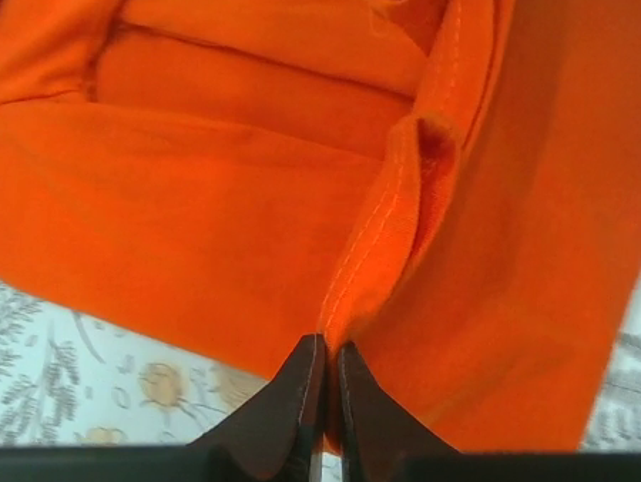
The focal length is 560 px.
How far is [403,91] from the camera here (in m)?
0.22

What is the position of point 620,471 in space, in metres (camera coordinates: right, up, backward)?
(0.018, -0.013, -0.031)

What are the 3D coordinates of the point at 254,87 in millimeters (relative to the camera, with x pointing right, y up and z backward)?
(-27, 63, -237)

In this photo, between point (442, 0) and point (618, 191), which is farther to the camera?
point (618, 191)

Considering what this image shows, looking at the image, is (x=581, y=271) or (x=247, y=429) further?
(x=581, y=271)

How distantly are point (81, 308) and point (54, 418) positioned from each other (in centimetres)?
5.1

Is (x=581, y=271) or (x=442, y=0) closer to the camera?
(x=442, y=0)

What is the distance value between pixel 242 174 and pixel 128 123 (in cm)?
5.1

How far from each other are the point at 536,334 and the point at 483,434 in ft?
0.14

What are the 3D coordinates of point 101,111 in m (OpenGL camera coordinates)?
(-0.090, 0.053, -0.236)

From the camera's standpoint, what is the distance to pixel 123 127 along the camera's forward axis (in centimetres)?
23.4

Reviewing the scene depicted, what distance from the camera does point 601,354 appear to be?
20.3cm

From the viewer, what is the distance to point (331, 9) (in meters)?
0.23

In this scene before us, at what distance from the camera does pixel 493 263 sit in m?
0.20

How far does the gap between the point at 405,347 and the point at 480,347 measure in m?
0.03

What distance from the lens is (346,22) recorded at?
0.23 metres

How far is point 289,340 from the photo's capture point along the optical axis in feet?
0.73

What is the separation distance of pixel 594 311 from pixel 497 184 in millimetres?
60

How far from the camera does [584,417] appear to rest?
0.661 feet

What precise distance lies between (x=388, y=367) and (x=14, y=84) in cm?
19.6

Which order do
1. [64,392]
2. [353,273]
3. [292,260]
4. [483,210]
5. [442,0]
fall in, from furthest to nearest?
[64,392]
[292,260]
[483,210]
[442,0]
[353,273]

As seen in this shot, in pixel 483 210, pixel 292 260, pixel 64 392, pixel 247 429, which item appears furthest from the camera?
pixel 64 392

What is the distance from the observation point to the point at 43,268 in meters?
0.25
